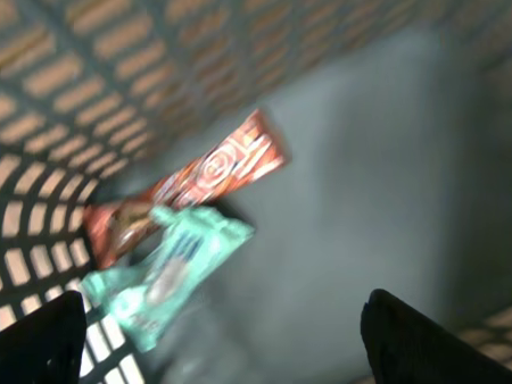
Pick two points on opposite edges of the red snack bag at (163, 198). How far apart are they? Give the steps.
Real size ≈ 17.7 cm
Edge pixels: (90, 241), (276, 134)
Size in pixels = √((276 − 90)² + (241 − 134)²) = 215 px
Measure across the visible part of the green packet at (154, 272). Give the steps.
Real size ≈ 10.9 cm
Edge pixels: (114, 318), (211, 208)
Size in pixels = √((211 − 114)² + (318 − 208)²) = 147 px
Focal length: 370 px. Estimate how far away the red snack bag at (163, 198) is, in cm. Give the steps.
Depth = focal length × real size ÷ size in pixels = 370 × 17.7 ÷ 215 = 30.5 cm
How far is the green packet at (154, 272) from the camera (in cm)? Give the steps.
Depth = focal length × real size ÷ size in pixels = 370 × 10.9 ÷ 147 = 27.4 cm
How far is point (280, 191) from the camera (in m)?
0.307
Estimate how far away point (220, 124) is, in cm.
30.7
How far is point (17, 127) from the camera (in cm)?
18.5
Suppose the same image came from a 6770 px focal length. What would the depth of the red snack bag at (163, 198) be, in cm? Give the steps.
Depth = focal length × real size ÷ size in pixels = 6770 × 17.7 ÷ 215 = 557.3 cm
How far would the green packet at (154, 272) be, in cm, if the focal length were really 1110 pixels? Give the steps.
Depth = focal length × real size ÷ size in pixels = 1110 × 10.9 ÷ 147 = 82.3 cm
